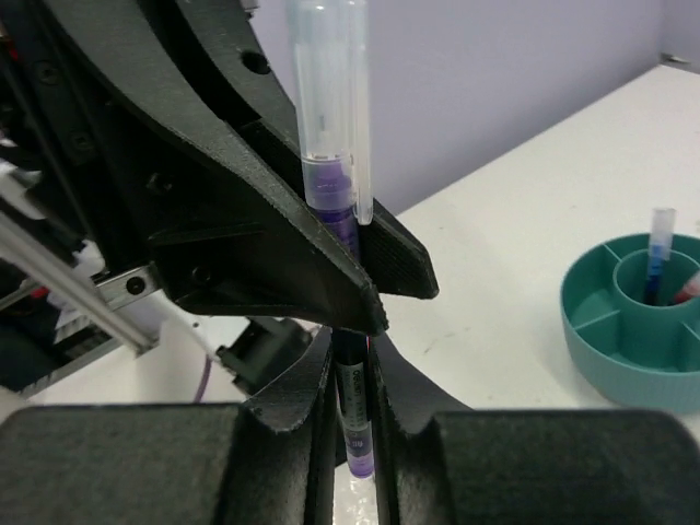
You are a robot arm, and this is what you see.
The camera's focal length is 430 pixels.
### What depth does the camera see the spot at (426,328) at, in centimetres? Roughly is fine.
54 centimetres

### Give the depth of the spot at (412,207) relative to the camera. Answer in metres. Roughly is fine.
0.72 metres

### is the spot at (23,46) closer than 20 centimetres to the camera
yes

